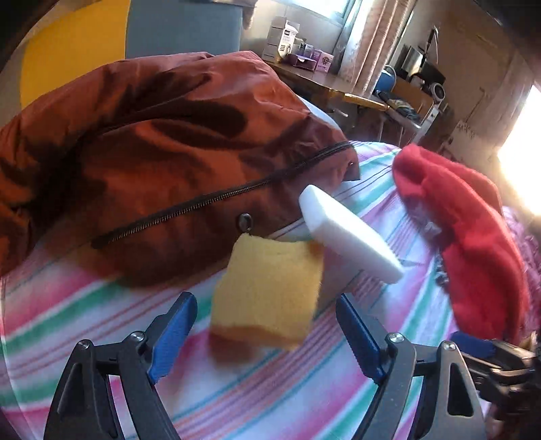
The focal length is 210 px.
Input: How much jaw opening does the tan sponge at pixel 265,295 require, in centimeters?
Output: 5.4 centimeters
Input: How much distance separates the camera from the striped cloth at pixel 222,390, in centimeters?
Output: 10.0 centimeters
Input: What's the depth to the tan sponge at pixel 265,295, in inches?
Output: 4.2 inches
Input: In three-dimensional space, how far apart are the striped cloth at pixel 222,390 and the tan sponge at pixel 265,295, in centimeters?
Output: 7.0 centimeters
